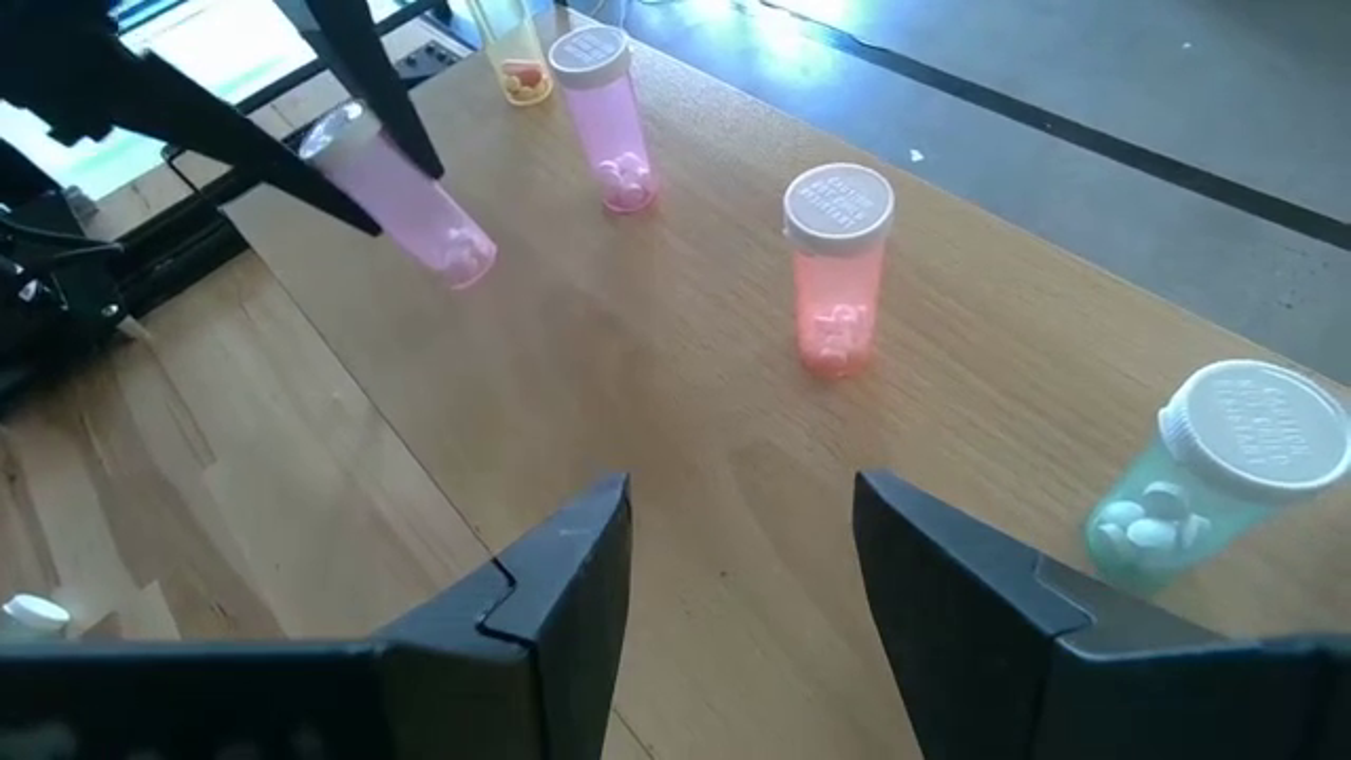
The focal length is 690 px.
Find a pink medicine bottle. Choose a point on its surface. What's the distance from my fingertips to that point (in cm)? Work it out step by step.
Where the fingertips would meet: pixel (756, 496), depth ≈ 10.9 cm
Pink medicine bottle: pixel (836, 199), depth ≈ 16.7 cm
Ahead = object depth − fingertip depth = 16.7 − 10.9 = 5.8 cm
Right of the fingertips ≈ 2.5 cm
Down from the fingertips ≈ -6.2 cm
Total distance = √(ahead² + right² + down²) = √(5.8² + 2.5² + (-6.2)²) = 8.9 cm
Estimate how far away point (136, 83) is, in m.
0.168
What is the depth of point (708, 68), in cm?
199.2
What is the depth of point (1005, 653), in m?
0.066
